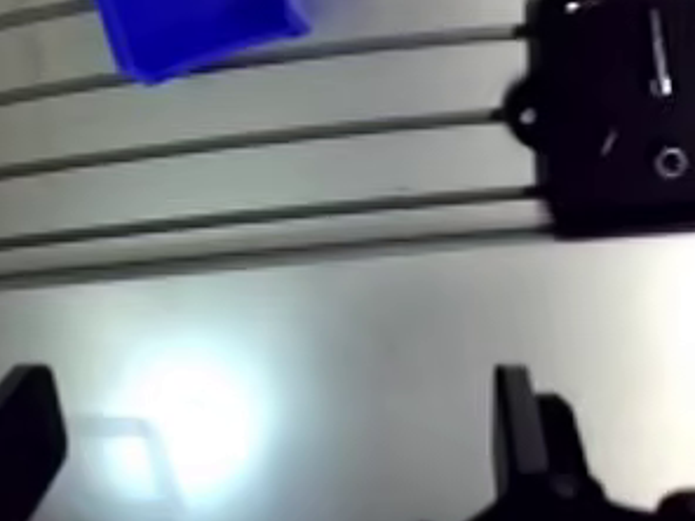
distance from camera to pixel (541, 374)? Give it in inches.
I'd estimate 22.9 inches.
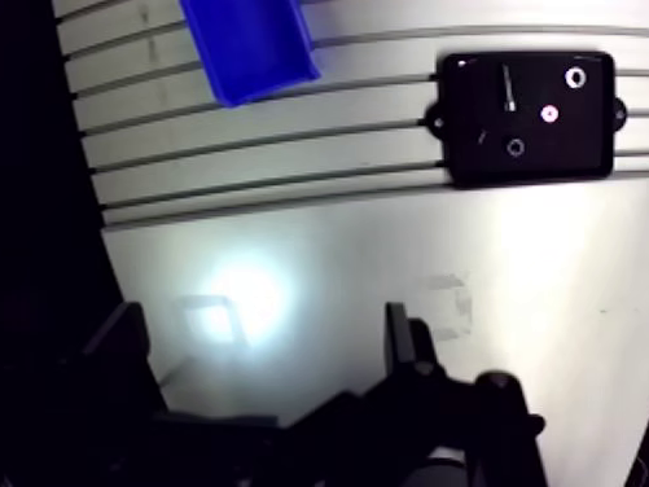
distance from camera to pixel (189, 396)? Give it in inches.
I'd estimate 28.0 inches.
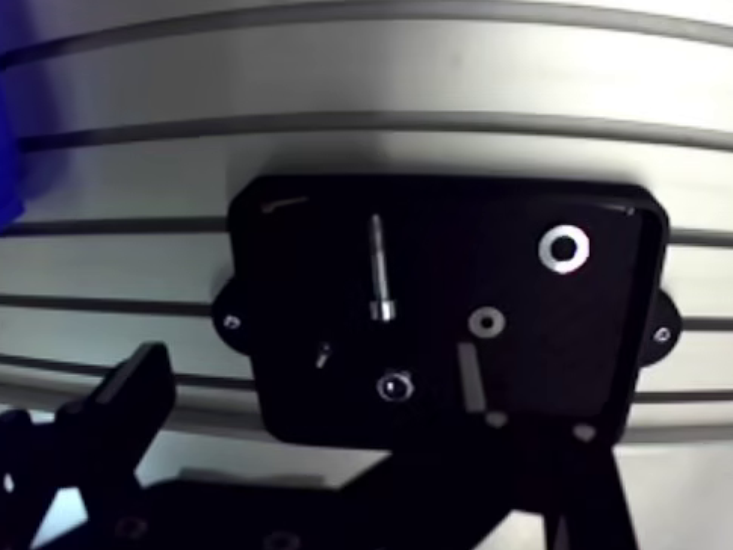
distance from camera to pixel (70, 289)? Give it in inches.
I'd estimate 12.5 inches.
